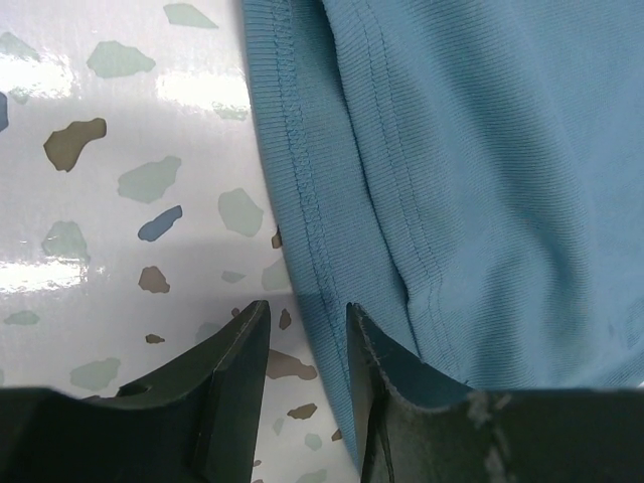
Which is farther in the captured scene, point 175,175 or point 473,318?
point 473,318

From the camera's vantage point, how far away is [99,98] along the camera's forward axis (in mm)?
114

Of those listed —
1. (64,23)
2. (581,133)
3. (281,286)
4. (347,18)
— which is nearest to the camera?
(64,23)

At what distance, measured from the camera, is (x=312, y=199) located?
147 mm

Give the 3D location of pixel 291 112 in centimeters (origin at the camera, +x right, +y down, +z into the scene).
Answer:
(-1.3, -4.6, 13.7)

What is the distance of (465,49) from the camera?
15.2 centimetres

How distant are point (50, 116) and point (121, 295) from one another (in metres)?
0.058

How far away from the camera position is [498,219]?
0.187 m

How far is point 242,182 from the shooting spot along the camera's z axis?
137 millimetres

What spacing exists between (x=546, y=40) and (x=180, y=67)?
0.521 feet

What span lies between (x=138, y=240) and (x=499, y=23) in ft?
0.501

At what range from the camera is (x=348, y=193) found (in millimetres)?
155

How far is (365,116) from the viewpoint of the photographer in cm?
14.7

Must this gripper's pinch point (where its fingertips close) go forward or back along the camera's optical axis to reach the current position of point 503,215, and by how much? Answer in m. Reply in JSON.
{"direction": "forward", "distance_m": 0.038}

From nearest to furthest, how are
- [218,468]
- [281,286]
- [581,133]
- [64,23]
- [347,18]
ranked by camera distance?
[218,468]
[64,23]
[347,18]
[281,286]
[581,133]

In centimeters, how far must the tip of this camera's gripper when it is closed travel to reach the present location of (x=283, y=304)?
1.2

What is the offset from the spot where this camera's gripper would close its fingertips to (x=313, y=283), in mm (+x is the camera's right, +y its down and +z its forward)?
(2, -9, 9)

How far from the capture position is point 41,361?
0.126 meters

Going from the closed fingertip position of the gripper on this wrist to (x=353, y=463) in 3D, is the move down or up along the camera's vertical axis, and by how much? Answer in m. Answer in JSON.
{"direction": "down", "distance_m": 0.083}

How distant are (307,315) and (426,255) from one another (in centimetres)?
5.9

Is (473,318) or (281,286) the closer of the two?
(281,286)

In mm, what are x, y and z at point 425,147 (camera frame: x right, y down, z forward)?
(39, -40, 159)

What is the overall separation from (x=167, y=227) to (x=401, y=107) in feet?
0.317

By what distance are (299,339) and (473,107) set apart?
0.122m

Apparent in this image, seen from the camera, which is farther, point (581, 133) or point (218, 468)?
point (581, 133)

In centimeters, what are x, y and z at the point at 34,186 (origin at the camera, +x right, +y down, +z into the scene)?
(-8.6, -1.7, 11.3)

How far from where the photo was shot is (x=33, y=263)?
0.118m
